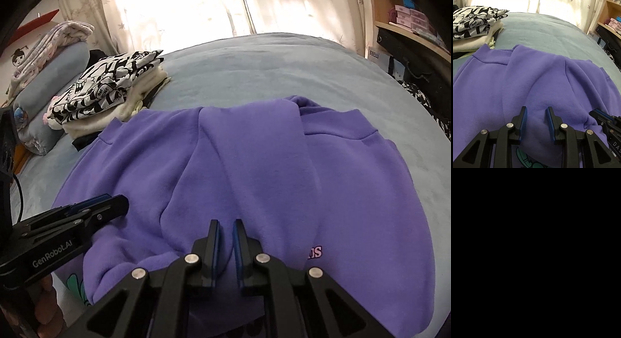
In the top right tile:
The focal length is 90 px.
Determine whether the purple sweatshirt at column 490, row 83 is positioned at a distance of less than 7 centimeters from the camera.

No.

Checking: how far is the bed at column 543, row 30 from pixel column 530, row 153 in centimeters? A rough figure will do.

48

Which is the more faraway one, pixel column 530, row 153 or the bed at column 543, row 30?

bed at column 543, row 30

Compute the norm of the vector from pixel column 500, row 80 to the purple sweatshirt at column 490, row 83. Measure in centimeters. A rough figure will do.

2

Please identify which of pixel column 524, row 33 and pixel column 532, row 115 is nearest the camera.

pixel column 532, row 115

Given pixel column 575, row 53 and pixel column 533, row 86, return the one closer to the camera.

pixel column 533, row 86

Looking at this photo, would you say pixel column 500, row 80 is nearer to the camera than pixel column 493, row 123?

No.

